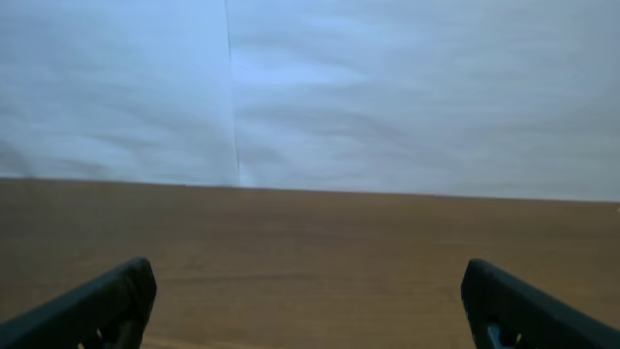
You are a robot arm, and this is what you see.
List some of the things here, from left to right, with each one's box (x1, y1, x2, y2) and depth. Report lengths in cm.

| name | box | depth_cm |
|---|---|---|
| white paper sheet | [0, 0, 238, 185] | 64.4 |
| white paper sheet | [229, 0, 620, 200] | 56.8 |

